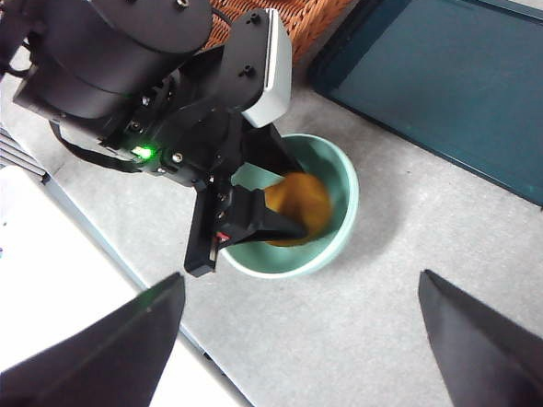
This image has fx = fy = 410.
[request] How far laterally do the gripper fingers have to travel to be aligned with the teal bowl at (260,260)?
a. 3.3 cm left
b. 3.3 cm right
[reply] a
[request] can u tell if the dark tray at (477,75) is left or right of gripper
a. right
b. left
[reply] a
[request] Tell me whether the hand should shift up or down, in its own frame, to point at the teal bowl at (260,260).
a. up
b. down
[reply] b
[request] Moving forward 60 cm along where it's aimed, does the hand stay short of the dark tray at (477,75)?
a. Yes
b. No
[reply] b
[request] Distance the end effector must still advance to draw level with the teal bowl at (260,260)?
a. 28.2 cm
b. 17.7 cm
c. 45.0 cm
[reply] b
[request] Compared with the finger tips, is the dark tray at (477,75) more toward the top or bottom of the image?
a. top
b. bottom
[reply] a
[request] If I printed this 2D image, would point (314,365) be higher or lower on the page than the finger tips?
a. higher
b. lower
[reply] b
